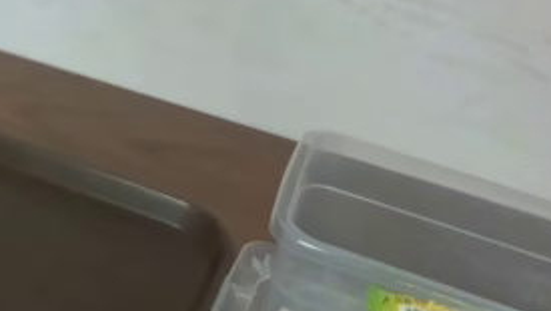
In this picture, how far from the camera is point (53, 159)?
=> 450 millimetres.
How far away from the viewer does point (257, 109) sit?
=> 615 millimetres.
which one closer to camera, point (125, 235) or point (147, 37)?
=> Point (125, 235).
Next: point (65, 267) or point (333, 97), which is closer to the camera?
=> Point (65, 267).
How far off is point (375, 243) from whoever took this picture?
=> 399 millimetres.
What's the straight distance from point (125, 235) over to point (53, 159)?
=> 88 millimetres.
